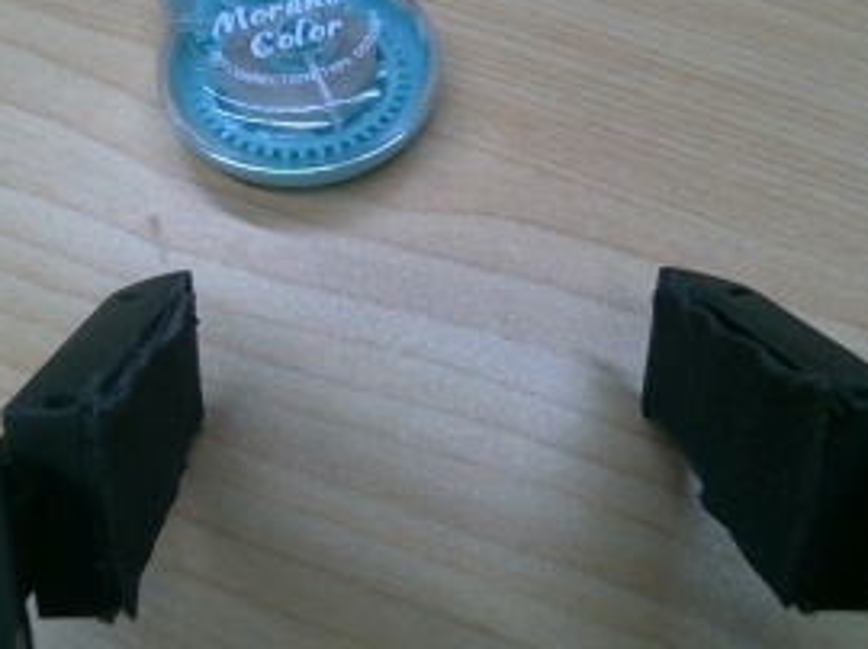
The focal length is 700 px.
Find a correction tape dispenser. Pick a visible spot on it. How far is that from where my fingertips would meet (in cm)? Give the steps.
Where the fingertips would meet: pixel (417, 303), depth ≈ 11.2 cm
Correction tape dispenser: pixel (300, 56), depth ≈ 12.3 cm
Forward = object depth − fingertip depth = 12.3 − 11.2 = 1.1 cm
Right of the fingertips ≈ -2.0 cm
Down from the fingertips ≈ -4.3 cm
Total distance = √(forward² + right² + down²) = √(1.1² + (-2.0)² + (-4.3)²) = 4.9 cm
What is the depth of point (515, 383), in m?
0.109
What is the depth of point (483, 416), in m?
0.106
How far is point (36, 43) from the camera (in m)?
0.147
